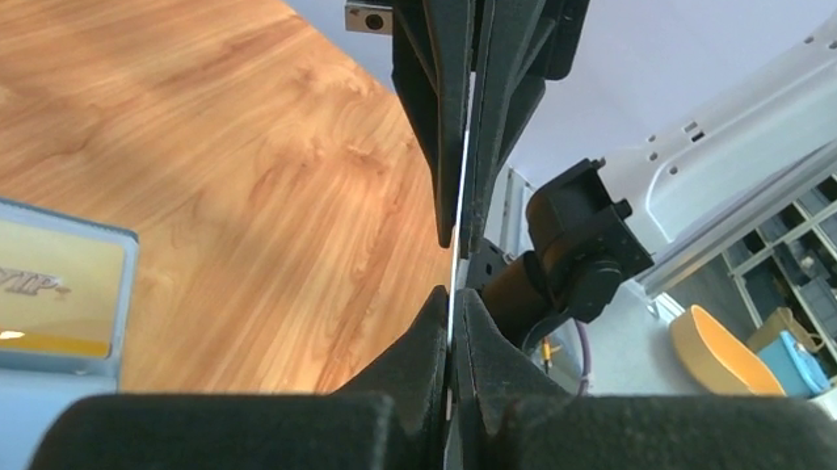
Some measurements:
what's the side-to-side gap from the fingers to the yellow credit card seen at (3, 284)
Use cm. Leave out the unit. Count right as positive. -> -18
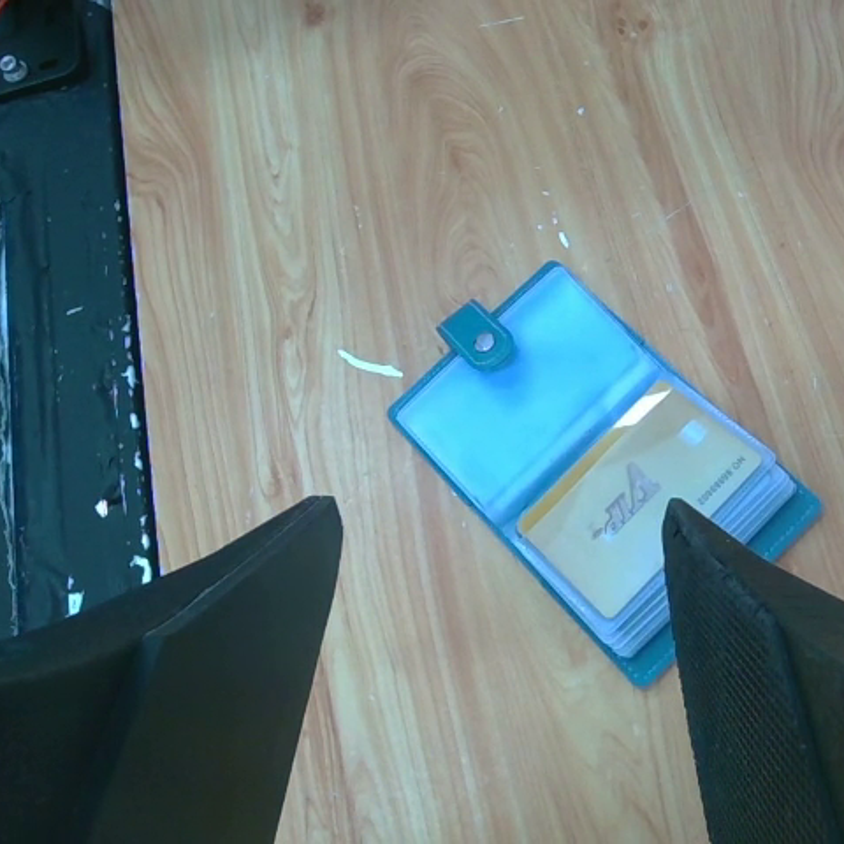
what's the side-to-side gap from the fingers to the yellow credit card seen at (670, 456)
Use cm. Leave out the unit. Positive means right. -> 6
